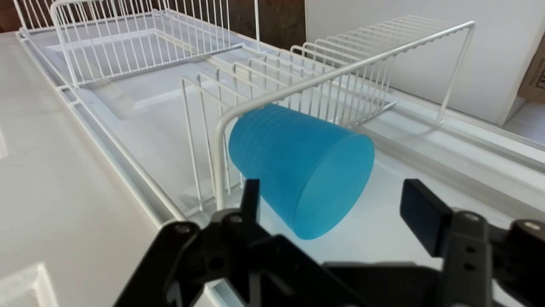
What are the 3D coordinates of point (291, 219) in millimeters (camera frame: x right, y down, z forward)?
(10, 36, 178)

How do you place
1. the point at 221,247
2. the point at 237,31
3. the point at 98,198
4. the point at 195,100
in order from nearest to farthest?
the point at 221,247, the point at 98,198, the point at 195,100, the point at 237,31

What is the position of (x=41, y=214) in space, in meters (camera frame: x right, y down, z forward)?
(-0.184, 0.047, 0.247)

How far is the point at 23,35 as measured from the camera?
2.039ft

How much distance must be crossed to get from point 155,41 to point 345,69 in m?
0.554

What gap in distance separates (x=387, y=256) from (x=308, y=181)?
10.9cm

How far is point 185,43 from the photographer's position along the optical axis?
1.958 feet

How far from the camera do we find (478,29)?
0.795 meters

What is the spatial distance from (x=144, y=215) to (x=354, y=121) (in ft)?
0.821

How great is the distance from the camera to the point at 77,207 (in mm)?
254

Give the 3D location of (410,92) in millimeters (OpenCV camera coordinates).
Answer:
(442, -206, 1015)

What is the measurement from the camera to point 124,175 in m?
0.279

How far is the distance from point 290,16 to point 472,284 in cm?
120.8

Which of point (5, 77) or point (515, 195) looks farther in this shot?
point (5, 77)

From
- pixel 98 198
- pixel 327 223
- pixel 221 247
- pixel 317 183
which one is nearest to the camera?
pixel 221 247

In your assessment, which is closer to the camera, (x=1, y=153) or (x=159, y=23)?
(x=1, y=153)

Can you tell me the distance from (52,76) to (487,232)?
55.8 centimetres

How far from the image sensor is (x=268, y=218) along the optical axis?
0.841 feet

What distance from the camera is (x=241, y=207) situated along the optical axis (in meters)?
0.130

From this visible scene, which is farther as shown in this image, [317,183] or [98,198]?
[98,198]

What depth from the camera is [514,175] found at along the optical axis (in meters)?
0.287

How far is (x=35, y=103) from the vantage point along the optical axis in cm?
39.9

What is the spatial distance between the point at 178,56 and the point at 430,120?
42.3cm
